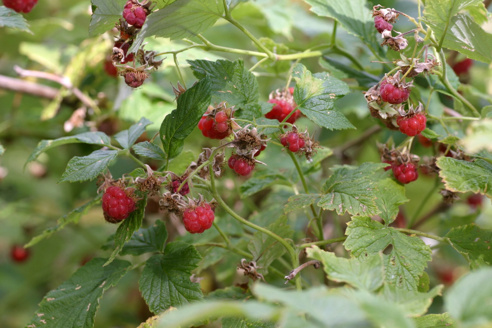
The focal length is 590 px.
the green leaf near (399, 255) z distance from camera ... 0.296 meters
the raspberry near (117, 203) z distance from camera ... 0.301 meters
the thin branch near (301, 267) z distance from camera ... 0.295 meters
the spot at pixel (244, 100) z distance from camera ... 0.316 meters
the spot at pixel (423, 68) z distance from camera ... 0.298 meters
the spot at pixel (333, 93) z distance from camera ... 0.314 meters
